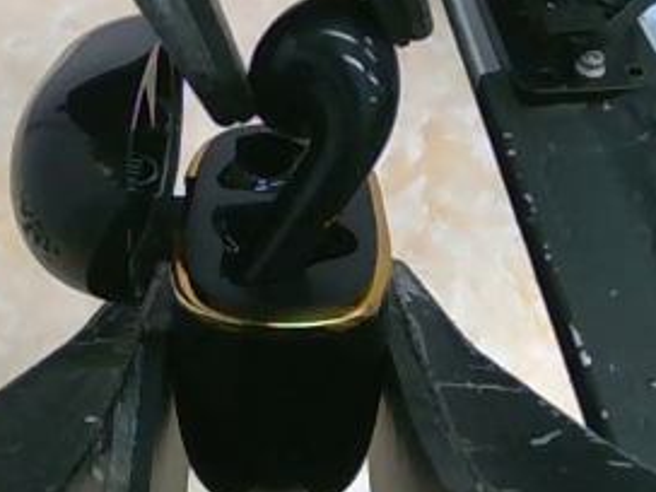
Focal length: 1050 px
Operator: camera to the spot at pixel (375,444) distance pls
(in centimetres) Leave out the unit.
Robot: 11.8
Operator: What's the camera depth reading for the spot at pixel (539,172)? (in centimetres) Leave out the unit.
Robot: 43.3
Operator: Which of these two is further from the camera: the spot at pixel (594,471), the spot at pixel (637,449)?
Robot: spot at pixel (637,449)
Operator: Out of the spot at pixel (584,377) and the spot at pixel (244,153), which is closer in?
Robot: spot at pixel (244,153)
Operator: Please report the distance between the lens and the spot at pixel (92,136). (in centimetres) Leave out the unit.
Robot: 10.4
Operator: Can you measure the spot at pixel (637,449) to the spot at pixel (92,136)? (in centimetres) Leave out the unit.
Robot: 29.3
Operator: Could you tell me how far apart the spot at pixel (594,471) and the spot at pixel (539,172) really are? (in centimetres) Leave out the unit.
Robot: 36.4
